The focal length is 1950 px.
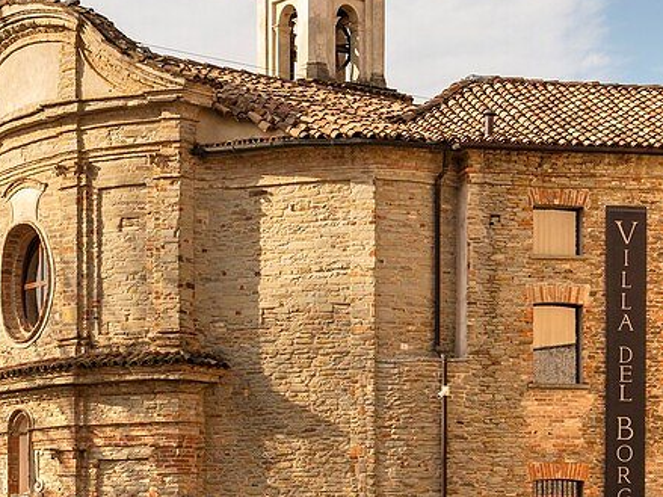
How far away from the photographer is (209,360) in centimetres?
3244

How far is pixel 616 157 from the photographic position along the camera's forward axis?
33.2 m

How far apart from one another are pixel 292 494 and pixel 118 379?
3.48 meters

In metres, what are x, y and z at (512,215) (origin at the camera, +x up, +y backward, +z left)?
(0.56, -32.86, -3.05)

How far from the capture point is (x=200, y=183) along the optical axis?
109ft

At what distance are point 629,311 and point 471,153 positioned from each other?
3787 millimetres

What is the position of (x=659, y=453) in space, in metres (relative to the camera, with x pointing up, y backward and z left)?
(-3.46, -32.81, -5.51)

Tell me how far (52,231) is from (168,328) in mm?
3007

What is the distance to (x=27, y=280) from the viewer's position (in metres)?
35.7

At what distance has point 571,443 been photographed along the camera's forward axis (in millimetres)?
32720

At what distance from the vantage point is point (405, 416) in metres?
32.2

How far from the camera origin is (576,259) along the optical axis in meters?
33.0

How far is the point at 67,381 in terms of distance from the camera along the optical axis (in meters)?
33.1

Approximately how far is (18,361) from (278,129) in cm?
650

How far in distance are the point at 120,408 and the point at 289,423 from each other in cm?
287

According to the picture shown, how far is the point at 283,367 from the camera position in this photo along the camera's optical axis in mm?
32652

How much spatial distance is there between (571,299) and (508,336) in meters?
1.27

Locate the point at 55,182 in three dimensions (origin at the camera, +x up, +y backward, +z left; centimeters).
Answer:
(116, -3416, 483)
